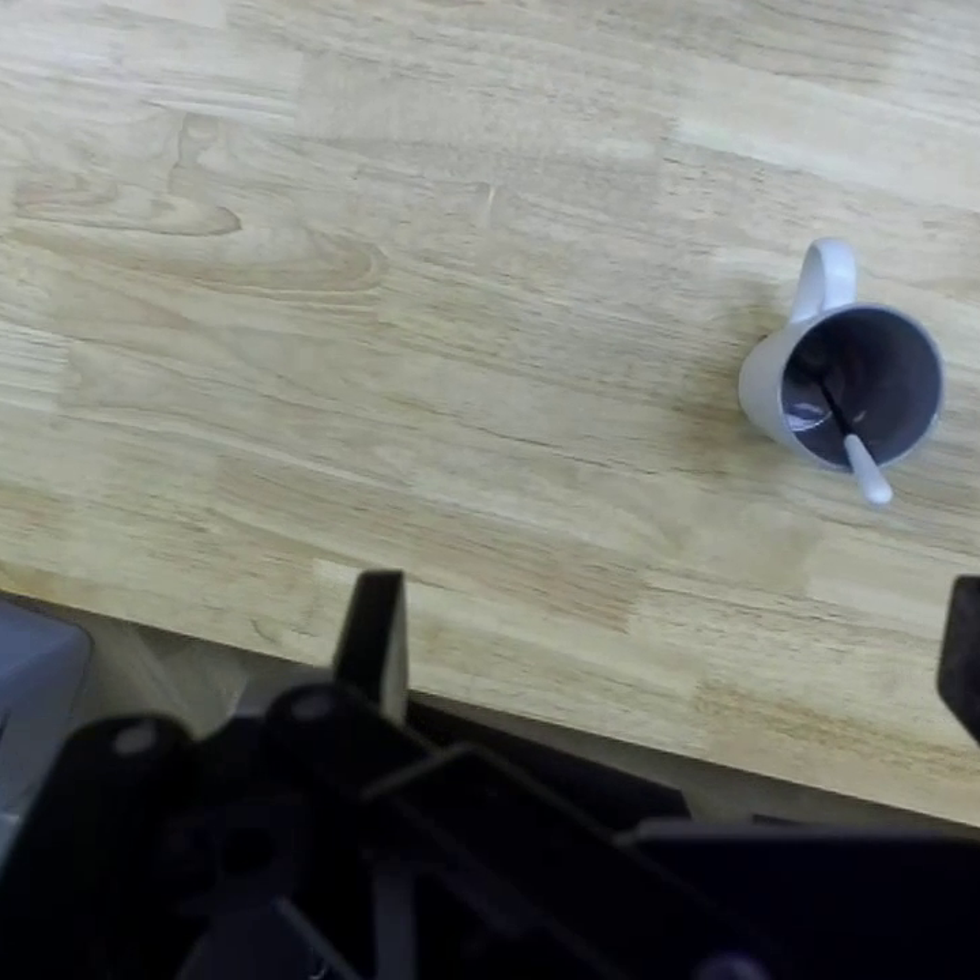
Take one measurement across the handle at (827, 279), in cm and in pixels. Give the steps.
Real size ≈ 4.1 cm
Edges: (821, 313), (835, 240)
Size in the image = √((835 - 821)² + (313 - 240)²) = 74 px
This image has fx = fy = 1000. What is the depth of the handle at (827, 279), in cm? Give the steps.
Distance = focal length · real size / size in the image = 1000 · 4.1 / 74 = 55.4 cm
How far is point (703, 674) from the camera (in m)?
0.651
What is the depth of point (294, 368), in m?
0.633
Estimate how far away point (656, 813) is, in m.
1.339
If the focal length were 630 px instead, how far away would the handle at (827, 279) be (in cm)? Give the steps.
Distance = focal length · real size / size in the image = 630 · 4.1 / 74 = 34.9 cm
